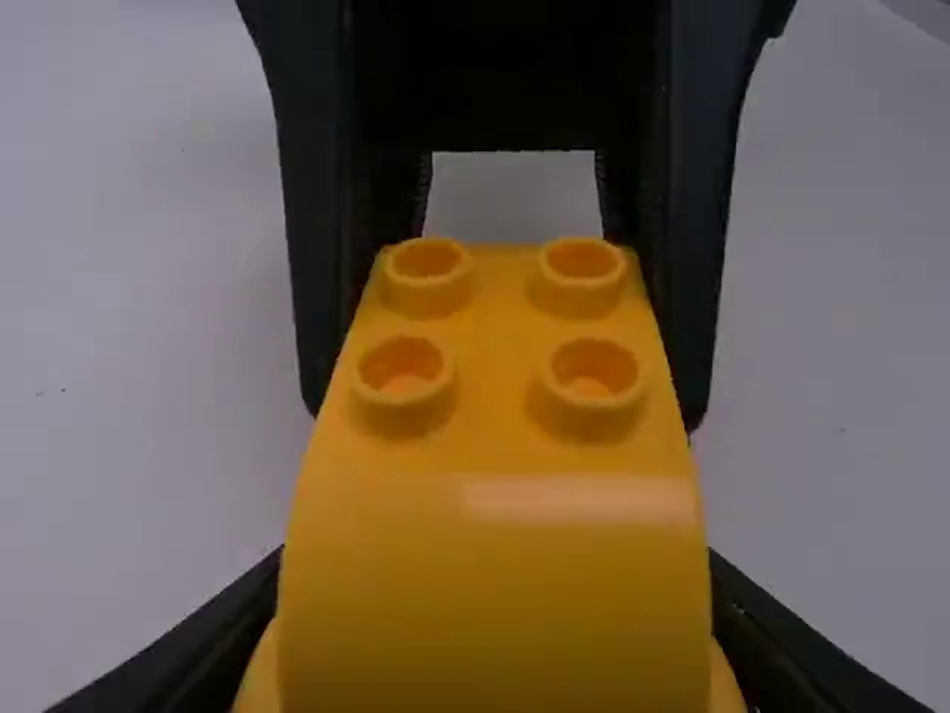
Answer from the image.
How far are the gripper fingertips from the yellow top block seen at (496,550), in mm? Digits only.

54

